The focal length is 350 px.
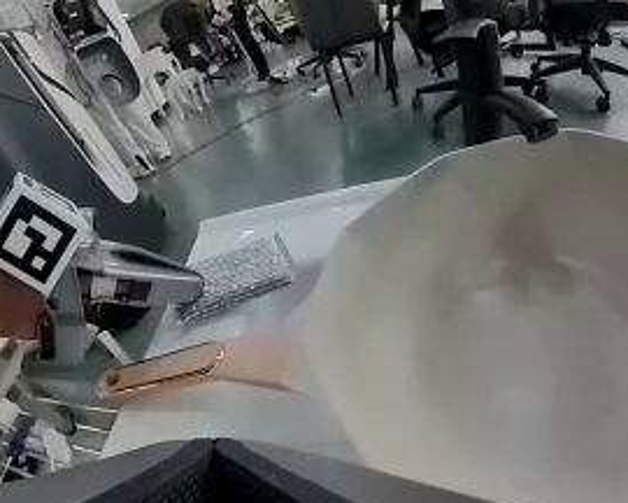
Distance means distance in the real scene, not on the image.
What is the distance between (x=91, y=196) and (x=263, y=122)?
5.536ft

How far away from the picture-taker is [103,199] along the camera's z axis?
3.615ft

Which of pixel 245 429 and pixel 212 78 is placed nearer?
pixel 245 429

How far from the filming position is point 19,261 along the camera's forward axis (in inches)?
7.85

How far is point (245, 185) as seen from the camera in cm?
179.3

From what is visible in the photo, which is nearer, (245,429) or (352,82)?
(245,429)

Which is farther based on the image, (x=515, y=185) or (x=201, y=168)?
(x=201, y=168)

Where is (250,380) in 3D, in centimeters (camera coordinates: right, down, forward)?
(-4.4, 9.4, 24.4)

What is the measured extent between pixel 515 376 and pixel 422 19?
1519mm

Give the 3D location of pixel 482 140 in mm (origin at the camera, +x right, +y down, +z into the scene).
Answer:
(165, -105, 335)

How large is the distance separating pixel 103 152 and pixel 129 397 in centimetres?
121.0

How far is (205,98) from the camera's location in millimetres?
3763

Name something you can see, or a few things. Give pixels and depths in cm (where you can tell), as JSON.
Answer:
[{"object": "scrubber", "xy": [238, 268], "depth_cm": 36.0}, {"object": "pan", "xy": [566, 308]}]

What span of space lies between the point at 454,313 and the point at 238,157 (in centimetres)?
200.2

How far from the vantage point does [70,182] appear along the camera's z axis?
949 mm

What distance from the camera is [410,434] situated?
219 millimetres

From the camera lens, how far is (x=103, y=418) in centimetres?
87.7

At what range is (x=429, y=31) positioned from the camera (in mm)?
1350
